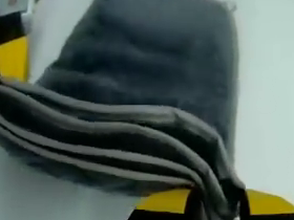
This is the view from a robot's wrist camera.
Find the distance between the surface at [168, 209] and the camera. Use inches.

roughly 3.4 in

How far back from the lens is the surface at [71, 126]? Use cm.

roughly 12.5 cm

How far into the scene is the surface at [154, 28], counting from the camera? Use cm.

roughly 22.9 cm

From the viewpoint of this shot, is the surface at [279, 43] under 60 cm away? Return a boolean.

true

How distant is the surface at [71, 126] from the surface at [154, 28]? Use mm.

roughly 150 mm

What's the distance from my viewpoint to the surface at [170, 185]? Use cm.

roughly 11.1 cm

